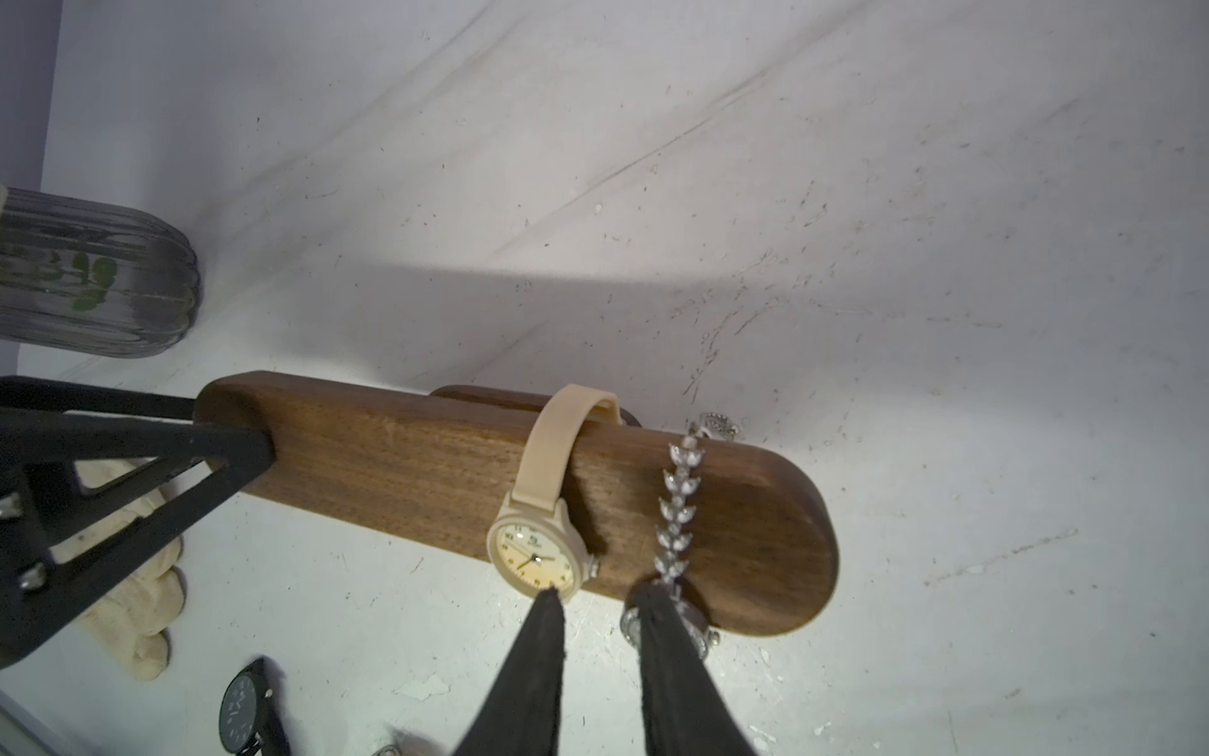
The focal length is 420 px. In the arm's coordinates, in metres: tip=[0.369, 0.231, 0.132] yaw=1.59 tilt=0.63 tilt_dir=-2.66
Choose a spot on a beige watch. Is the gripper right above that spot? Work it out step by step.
Beige watch: at (533, 553)
Spot straight below the gripper: (632, 563)
Gap right in the image ~ -0.030 m
Gap up in the image ~ 0.002 m
Image right, in the arm's axes = (cos(yaw), sin(yaw)) = (cos(1.59), sin(1.59)) = (-0.019, 1.000)
Image up, in the arm's axes = (-sin(yaw), cos(yaw)) = (-1.000, -0.019)
Move = gap right * image right + gap up * image up = -0.030 * (-0.019, 1.000) + 0.002 * (-1.000, -0.019) = (-0.001, -0.030) m
New position = tip + move = (0.369, 0.231) + (-0.001, -0.030) = (0.368, 0.201) m
Length of the move = sqrt((-0.001)**2 + (-0.030)**2) = 0.030 m
Lined up (within 0.02 m)? 0.030 >= 0.02, so no
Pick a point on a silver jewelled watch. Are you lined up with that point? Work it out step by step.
Silver jewelled watch: at (677, 516)
Spot straight below the gripper: (632, 563)
Gap right in the image ~ 0.013 m
Gap up in the image ~ 0.016 m
Image right, in the arm's axes = (cos(yaw), sin(yaw)) = (cos(1.59), sin(1.59)) = (-0.019, 1.000)
Image up, in the arm's axes = (-sin(yaw), cos(yaw)) = (-1.000, -0.019)
Move = gap right * image right + gap up * image up = 0.013 * (-0.019, 1.000) + 0.016 * (-1.000, -0.019) = (-0.016, 0.013) m
New position = tip + move = (0.369, 0.231) + (-0.016, 0.013) = (0.353, 0.244) m
Length of the move = sqrt((-0.016)**2 + 0.013**2) = 0.021 m
Lined up (within 0.02 m)? 0.021 >= 0.02, so no
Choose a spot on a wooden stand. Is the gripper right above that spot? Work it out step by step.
Wooden stand: at (405, 472)
Spot straight below the gripper: (632, 563)
Gap right in the image ~ -0.083 m
Gap up in the image ~ 0.021 m
Image right, in the arm's axes = (cos(yaw), sin(yaw)) = (cos(1.59), sin(1.59)) = (-0.019, 1.000)
Image up, in the arm's axes = (-sin(yaw), cos(yaw)) = (-1.000, -0.019)
Move = gap right * image right + gap up * image up = -0.083 * (-0.019, 1.000) + 0.021 * (-1.000, -0.019) = (-0.019, -0.083) m
New position = tip + move = (0.369, 0.231) + (-0.019, -0.083) = (0.350, 0.148) m
Length of the move = sqrt((-0.019)**2 + (-0.083)**2) = 0.085 m
Lined up (within 0.02 m)? 0.085 >= 0.02, so no
